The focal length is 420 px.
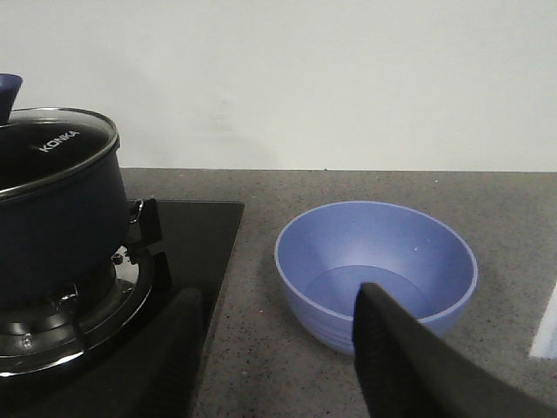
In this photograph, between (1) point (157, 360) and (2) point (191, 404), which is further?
(2) point (191, 404)

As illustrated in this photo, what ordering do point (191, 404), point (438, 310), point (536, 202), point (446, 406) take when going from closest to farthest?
point (446, 406) < point (191, 404) < point (438, 310) < point (536, 202)

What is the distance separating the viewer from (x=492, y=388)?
0.067m

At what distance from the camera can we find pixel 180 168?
629 mm

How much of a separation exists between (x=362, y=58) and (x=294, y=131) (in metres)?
0.130

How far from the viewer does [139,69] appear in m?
0.553

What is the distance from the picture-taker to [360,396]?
302mm

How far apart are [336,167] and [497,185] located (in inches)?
8.39

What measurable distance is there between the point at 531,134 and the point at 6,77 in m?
0.613

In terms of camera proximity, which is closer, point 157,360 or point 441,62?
point 157,360

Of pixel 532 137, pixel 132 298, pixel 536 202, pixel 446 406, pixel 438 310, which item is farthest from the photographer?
pixel 532 137

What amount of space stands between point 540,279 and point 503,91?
0.913 feet

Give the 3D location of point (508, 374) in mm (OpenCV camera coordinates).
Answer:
(165, 127, 313)

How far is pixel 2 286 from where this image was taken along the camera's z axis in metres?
0.278

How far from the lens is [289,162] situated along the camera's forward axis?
2.042ft

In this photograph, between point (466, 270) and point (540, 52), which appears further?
point (540, 52)

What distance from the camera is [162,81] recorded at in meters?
0.560

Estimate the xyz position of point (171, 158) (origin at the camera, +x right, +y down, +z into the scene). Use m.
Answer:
(-0.161, -0.060, 0.619)

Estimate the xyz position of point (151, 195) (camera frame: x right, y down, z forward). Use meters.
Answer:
(-0.171, -0.006, 0.562)

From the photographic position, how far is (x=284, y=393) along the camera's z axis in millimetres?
306

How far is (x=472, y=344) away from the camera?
1.106 feet

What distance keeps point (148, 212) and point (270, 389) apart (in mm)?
205

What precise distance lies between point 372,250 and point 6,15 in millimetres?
519
